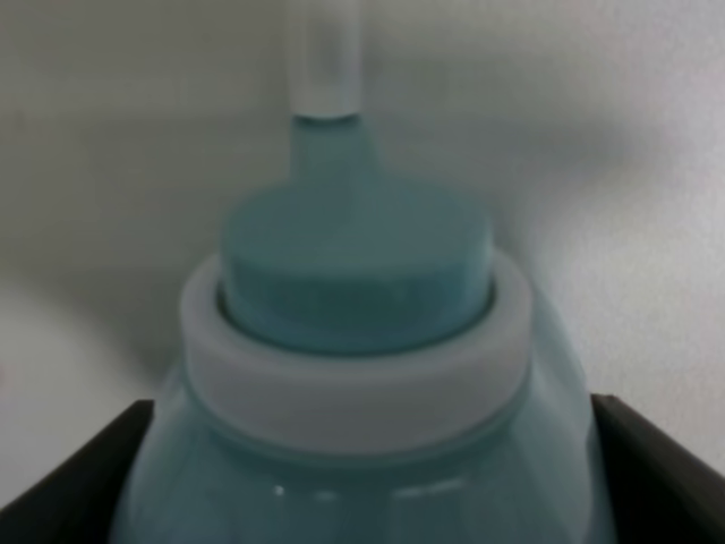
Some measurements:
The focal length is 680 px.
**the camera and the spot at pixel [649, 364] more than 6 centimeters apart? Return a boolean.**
true

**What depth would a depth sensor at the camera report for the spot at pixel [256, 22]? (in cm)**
11.1 centimeters

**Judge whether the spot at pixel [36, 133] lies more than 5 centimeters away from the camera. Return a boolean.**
true

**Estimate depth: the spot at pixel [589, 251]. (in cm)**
12.6 centimeters

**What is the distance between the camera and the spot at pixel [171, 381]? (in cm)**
14.7 centimeters

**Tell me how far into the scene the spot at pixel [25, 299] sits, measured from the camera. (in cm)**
14.0 centimeters

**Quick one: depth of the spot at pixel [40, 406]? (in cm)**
15.3 centimeters

